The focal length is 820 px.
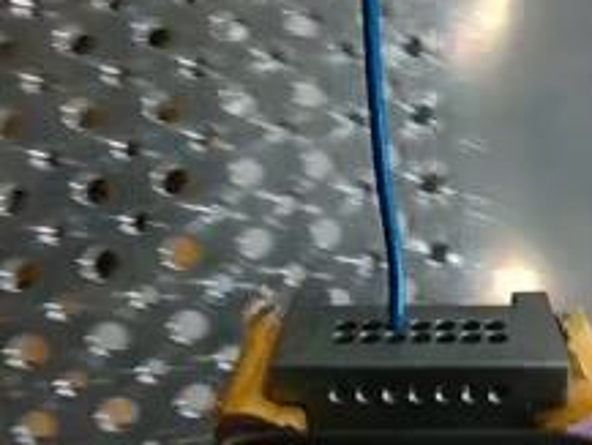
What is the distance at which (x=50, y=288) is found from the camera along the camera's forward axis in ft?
0.738

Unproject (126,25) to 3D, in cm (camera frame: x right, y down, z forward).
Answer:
(-4.5, -5.3, 22.9)

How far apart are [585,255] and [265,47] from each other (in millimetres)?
109

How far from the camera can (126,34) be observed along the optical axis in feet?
0.751

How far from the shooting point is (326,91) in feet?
0.757

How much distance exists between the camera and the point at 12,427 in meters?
0.223

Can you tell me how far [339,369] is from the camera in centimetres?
11.0

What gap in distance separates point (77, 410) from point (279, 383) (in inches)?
4.97

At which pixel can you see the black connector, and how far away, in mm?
[421, 361], 110 mm

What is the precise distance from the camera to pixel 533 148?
23.3 cm

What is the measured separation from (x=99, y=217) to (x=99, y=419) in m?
0.053

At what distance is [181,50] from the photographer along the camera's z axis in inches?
9.02

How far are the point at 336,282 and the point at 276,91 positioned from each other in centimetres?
5.5

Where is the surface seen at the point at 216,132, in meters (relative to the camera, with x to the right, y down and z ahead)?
(-0.021, -0.025, 0.229)

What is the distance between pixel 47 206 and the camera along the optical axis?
0.226 m

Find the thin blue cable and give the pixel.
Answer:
[380, 83]
